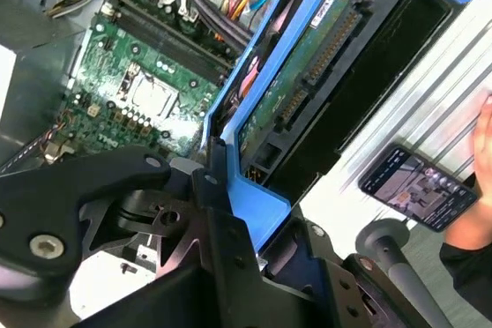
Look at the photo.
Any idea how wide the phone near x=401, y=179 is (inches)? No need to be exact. 3 in
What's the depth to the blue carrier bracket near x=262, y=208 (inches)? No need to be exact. 5 in
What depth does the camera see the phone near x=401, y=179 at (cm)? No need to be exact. 47 cm
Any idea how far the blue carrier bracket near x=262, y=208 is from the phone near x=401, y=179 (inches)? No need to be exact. 16 in
